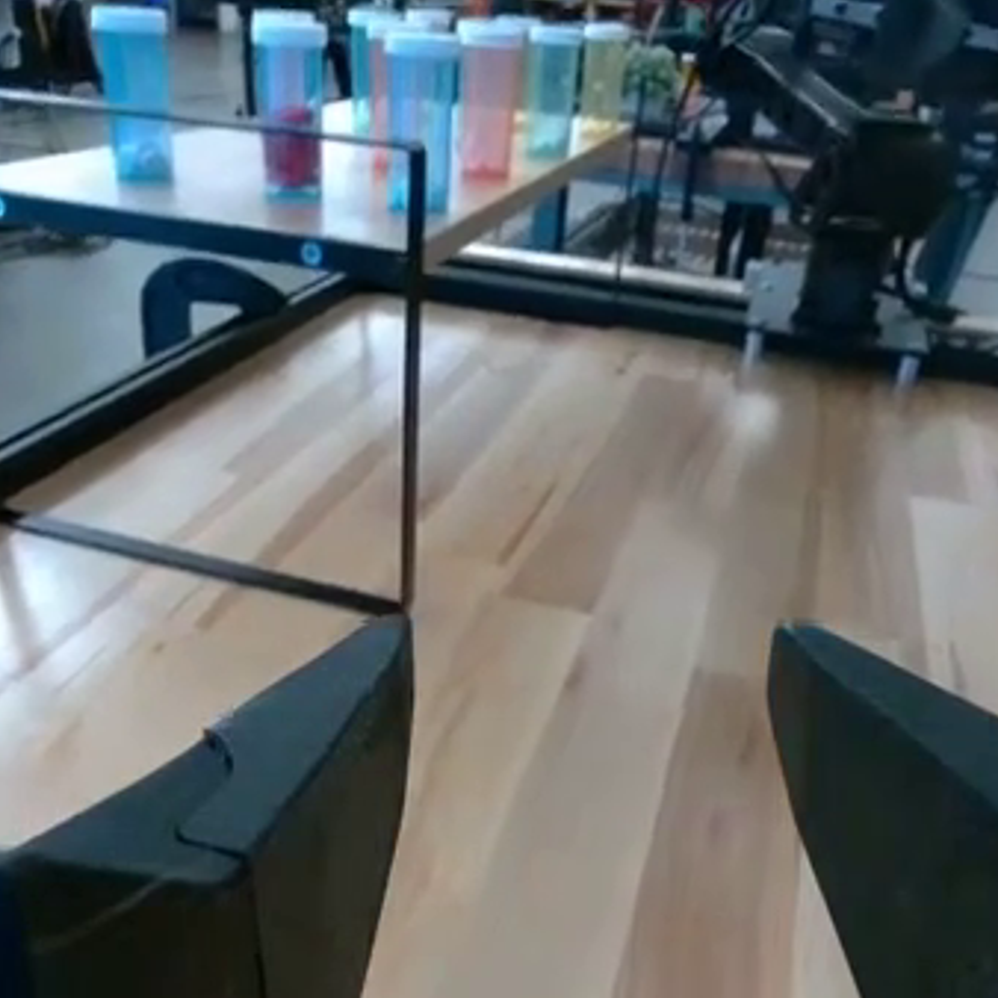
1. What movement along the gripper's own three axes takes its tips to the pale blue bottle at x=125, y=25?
Go 15.7 cm to the left, 10.1 cm up and 28.9 cm forward.
